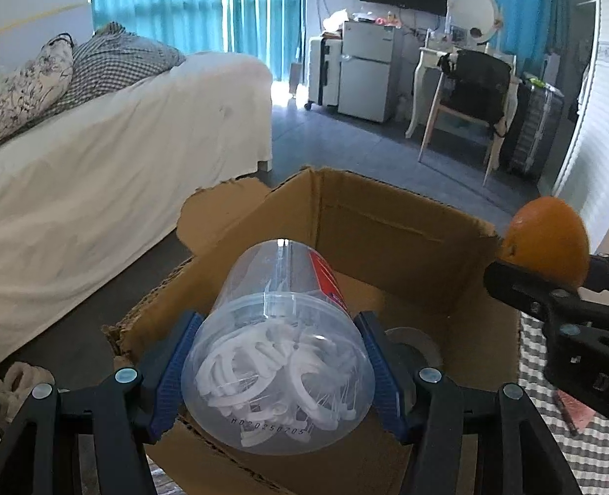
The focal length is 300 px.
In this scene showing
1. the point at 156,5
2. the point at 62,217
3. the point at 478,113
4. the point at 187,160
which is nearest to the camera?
the point at 62,217

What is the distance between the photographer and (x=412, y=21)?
6.018 ft

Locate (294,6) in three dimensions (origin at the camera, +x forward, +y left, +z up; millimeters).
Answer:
(2234, 38, 2282)

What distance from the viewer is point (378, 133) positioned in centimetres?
208.0

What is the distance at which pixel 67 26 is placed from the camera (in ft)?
3.778

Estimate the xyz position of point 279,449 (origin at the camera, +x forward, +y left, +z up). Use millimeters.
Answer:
(86, 7, -68)

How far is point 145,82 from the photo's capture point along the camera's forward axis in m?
0.871

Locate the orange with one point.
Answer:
(546, 246)

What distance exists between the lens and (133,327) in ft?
0.522

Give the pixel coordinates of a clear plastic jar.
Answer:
(284,345)

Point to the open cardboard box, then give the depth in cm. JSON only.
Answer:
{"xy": [387, 217], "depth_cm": 32.3}

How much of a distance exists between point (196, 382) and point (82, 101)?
3.854ft

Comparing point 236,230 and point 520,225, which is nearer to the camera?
point 520,225

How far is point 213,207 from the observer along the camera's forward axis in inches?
9.19

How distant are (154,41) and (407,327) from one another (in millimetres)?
1543

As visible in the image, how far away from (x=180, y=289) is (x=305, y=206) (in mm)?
186

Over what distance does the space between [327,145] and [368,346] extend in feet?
6.193

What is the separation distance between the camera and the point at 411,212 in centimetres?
30.6

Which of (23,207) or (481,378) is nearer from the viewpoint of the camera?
(481,378)

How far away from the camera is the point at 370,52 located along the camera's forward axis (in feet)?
6.153
